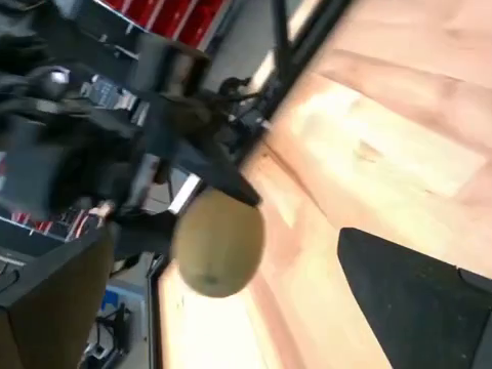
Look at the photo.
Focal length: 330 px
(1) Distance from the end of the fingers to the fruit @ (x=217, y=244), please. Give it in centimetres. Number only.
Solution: 7.8
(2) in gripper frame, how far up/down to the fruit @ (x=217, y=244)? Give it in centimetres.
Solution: down by 3.8
